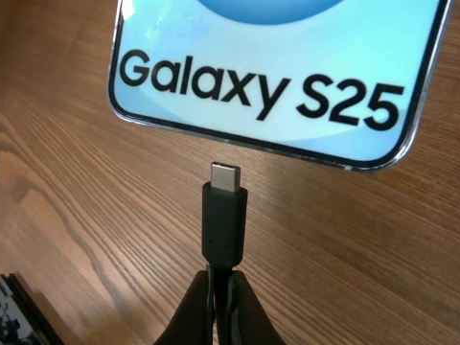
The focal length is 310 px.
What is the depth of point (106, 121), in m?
0.443
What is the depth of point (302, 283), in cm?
27.8
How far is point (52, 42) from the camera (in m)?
0.559
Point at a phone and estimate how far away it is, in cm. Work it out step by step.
Position in the image: (285, 77)
Opposite edges: (108, 85), (427, 85)
Span in pixels = 427 - 108 = 319 px
True span ≈ 7.1 cm
Depth = focal length × true span / span in pixels = 310 × 7.1 / 319 = 6.9 cm
